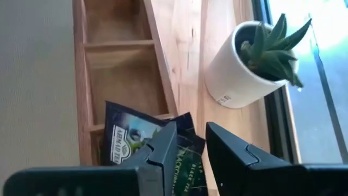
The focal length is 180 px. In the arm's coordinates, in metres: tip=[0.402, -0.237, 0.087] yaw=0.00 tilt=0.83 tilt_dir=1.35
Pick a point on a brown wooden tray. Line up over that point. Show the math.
Brown wooden tray: pixel (117, 60)
Spot straight below the gripper: (167, 150)
Gap right in the image ≈ -0.061 m
Gap up in the image ≈ 0.089 m
Image right, in the arm's axes = (cos(yaw), sin(yaw)) = (cos(0.00), sin(0.00)) = (1.000, 0.000)
Image up, in the arm's axes = (-sin(yaw), cos(yaw)) = (0.000, 1.000)
Move = gap right * image right + gap up * image up = -0.061 * (1.000, 0.000) + 0.089 * (0.000, 1.000) = (-0.061, 0.089) m
Goal = tip + move = (0.402, -0.237) + (-0.061, 0.089) = (0.341, -0.148) m
Length of the move = sqrt((-0.061)^2 + 0.089^2) = 0.108 m
Lined up already (within 0.02 m)? 0.108 >= 0.02, so no
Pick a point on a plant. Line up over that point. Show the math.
Plant: pixel (247, 60)
Spot straight below the gripper: (167, 150)
Gap right in the image ≈ 0.062 m
Gap up in the image ≈ 0.075 m
Image right, in the arm's axes = (cos(yaw), sin(yaw)) = (cos(0.00), sin(0.00)) = (1.000, 0.000)
Image up, in the arm's axes = (-sin(yaw), cos(yaw)) = (0.000, 1.000)
Move = gap right * image right + gap up * image up = 0.062 * (1.000, 0.000) + 0.075 * (0.000, 1.000) = (0.062, 0.075) m
Goal = tip + move = (0.402, -0.237) + (0.062, 0.075) = (0.464, -0.162) m
Length of the move = sqrt(0.062^2 + 0.075^2) = 0.097 m
Lined up already (within 0.02 m)? 0.097 >= 0.02, so no
